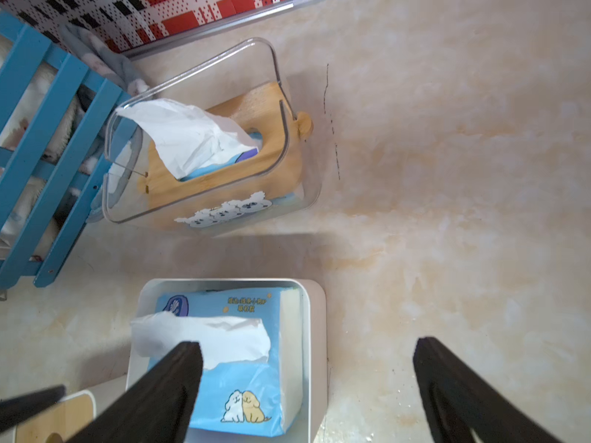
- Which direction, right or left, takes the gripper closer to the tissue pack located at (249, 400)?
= left
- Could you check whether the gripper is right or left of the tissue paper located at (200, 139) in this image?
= right
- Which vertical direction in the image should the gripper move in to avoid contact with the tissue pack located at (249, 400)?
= up
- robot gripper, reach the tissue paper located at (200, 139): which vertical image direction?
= up
